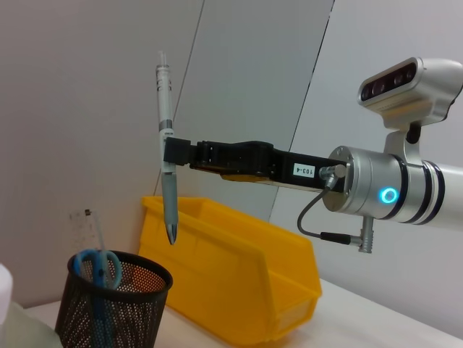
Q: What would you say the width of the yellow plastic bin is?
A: 234 mm
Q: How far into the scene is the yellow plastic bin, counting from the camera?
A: 477 mm
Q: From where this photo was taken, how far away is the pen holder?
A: 315 mm
